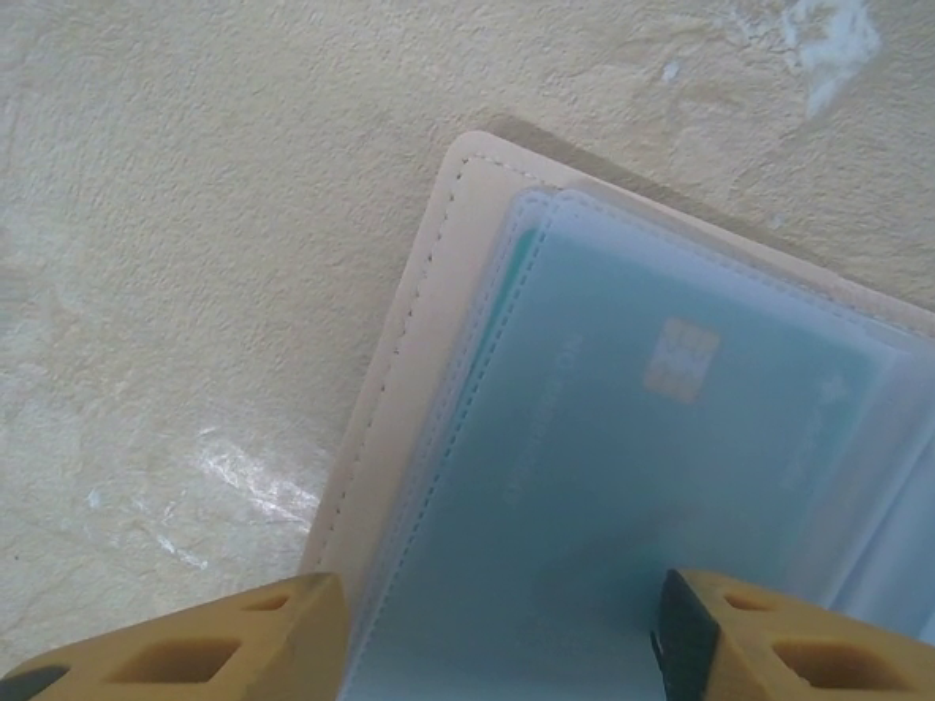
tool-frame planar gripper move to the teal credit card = Right: 2.2 cm and up: 2.5 cm.
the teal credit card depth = 9.3 cm.
